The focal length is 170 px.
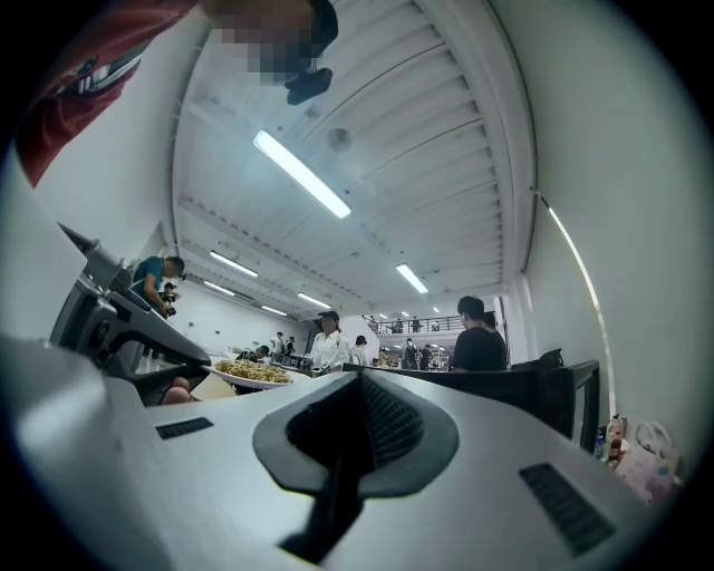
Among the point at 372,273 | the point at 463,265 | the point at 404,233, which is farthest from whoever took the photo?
the point at 372,273

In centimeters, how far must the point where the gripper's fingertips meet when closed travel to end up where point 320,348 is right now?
189.6

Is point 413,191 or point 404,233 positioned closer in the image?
point 413,191

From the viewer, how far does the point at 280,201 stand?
7.343 feet

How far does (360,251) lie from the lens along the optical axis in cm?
315.6

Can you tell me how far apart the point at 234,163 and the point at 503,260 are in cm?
463.7

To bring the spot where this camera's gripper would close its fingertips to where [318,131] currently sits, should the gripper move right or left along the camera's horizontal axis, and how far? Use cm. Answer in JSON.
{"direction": "left", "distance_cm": 42.6}

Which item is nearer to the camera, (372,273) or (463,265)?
(463,265)

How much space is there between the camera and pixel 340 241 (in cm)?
297.3

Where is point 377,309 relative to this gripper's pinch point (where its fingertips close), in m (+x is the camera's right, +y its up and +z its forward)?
(0.512, -0.673, 4.927)

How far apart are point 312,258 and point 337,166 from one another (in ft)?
7.094

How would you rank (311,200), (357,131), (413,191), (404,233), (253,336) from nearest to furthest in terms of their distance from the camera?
(357,131) < (413,191) < (311,200) < (404,233) < (253,336)

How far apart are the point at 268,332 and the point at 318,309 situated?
2.264 m

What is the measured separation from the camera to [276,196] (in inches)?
85.21

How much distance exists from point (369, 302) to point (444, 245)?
10.223 feet

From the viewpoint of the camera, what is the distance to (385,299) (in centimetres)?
510.7

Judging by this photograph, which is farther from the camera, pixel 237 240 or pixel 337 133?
pixel 237 240

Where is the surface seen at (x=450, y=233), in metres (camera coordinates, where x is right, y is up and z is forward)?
(1.407, 0.819, 2.421)

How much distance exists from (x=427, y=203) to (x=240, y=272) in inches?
201.93

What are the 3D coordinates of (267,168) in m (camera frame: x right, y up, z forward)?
(-1.200, 1.495, 1.745)

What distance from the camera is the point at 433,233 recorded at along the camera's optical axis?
2489 mm

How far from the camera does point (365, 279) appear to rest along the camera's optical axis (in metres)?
4.168

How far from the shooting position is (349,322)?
519.5 centimetres

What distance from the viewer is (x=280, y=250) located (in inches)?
135.15

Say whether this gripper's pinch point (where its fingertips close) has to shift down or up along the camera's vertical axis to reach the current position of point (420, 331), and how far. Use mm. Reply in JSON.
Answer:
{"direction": "down", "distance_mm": 1243}

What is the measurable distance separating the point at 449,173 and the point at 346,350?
2327mm

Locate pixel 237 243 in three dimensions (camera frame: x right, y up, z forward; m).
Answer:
(-2.859, 0.967, 3.329)
